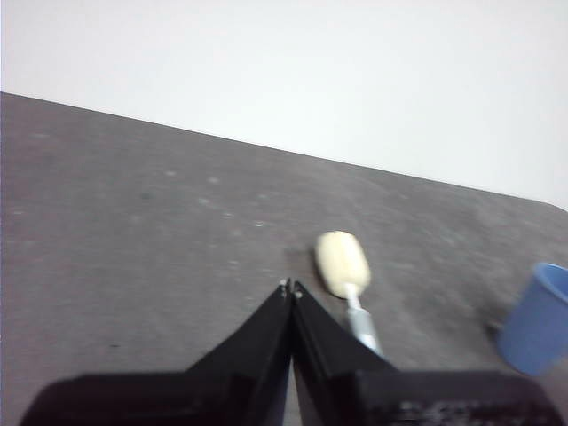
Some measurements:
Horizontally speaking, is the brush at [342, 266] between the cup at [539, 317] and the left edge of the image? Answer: yes
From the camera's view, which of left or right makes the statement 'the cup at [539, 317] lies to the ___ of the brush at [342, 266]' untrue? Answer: left
